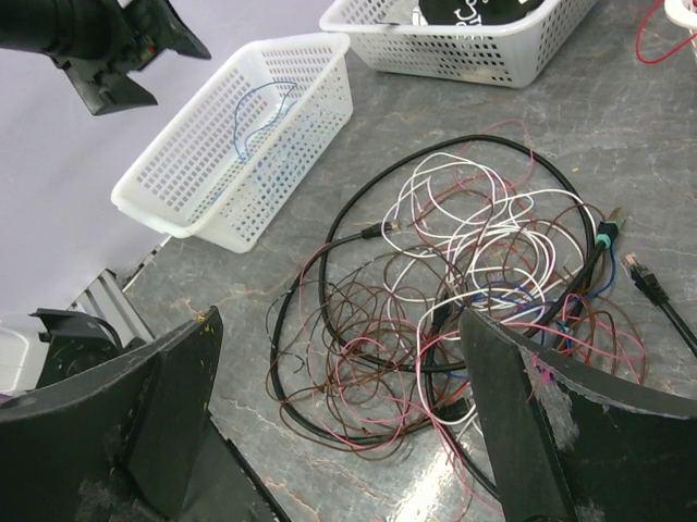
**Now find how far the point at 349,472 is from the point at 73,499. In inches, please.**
~12.6 in

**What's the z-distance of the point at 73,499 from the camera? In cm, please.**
~6.9 cm

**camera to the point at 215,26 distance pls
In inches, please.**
~27.0 in

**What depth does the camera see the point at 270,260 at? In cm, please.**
~54.3 cm

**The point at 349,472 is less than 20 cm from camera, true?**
No

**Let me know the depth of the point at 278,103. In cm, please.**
~74.0 cm

